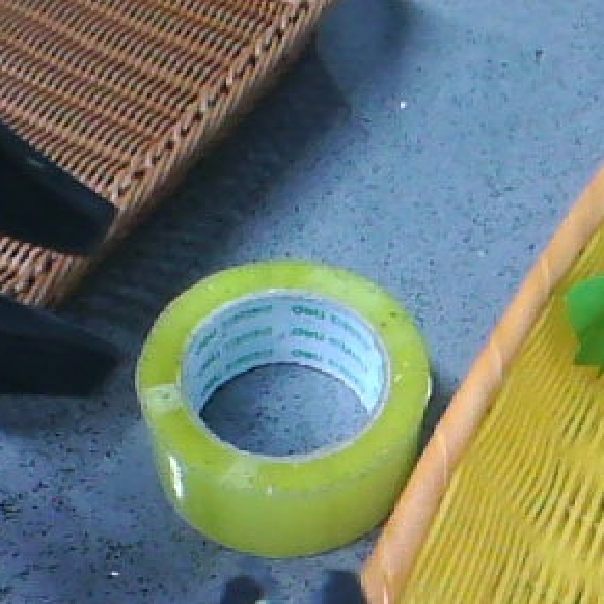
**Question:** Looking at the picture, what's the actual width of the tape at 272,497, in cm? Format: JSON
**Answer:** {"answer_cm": 10.7}

